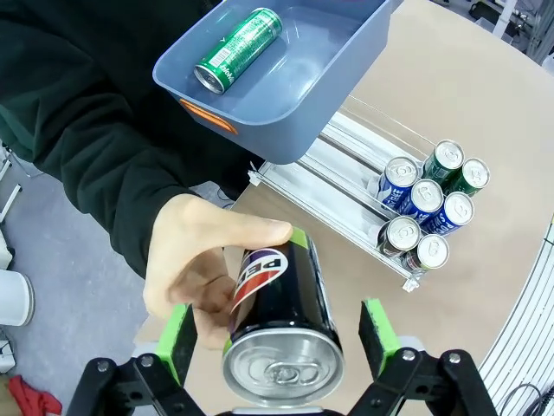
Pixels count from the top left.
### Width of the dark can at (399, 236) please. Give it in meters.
~0.051 metres.

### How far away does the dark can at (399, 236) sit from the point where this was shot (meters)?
~0.438 metres.

